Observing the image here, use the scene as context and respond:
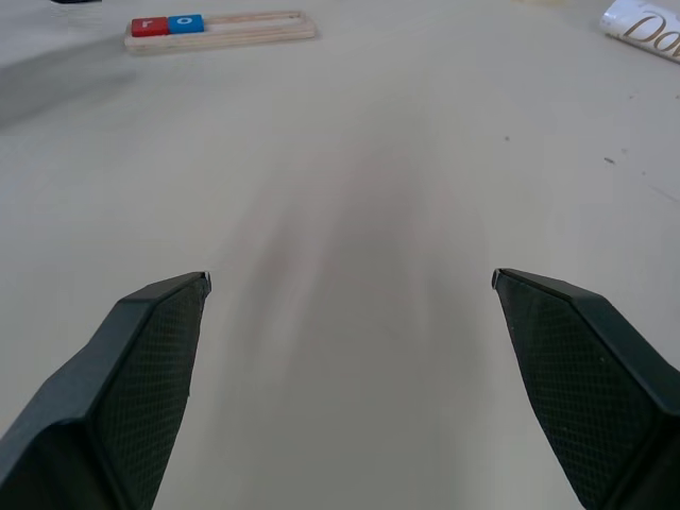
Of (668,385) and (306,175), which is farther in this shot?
(306,175)

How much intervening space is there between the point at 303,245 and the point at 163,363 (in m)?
0.132

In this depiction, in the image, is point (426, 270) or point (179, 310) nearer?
point (179, 310)

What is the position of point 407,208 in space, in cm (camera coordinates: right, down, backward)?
(3.8, -2.4, -22.1)

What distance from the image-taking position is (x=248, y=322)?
0.174m

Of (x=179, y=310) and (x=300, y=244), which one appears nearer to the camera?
(x=179, y=310)

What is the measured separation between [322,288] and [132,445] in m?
0.127

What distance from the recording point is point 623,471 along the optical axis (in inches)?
2.39

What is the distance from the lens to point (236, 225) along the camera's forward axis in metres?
0.211

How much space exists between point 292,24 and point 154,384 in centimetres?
37.9

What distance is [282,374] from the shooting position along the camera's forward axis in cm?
15.8

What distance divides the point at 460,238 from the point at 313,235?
0.072 meters

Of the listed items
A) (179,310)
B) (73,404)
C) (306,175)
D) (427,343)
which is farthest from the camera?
(306,175)

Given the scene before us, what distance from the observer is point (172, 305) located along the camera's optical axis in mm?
80

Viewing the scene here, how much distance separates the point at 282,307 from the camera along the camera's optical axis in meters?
0.180

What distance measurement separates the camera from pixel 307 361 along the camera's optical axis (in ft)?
0.533

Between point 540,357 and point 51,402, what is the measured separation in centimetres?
8.3

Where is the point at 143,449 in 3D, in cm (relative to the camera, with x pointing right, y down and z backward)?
(-3.0, 3.1, -6.6)

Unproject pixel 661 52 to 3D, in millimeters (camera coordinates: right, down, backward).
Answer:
(289, -178, -367)

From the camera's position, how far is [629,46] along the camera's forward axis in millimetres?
376

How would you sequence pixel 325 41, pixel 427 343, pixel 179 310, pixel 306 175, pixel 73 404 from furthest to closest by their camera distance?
pixel 325 41, pixel 306 175, pixel 427 343, pixel 179 310, pixel 73 404

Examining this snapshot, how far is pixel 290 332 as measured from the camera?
17.2 cm
